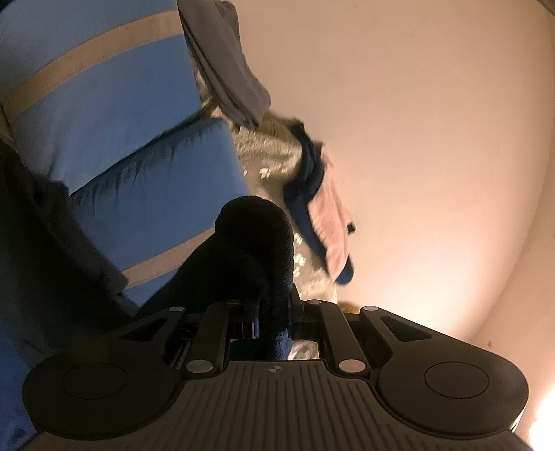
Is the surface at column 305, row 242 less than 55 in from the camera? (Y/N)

Y

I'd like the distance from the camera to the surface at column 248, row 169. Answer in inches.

19.9 in

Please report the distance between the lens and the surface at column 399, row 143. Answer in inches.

26.9 in

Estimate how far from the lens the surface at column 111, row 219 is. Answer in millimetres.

345 mm

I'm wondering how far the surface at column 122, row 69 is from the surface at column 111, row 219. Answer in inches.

8.9 in

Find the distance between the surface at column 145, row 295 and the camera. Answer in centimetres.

43.4 cm

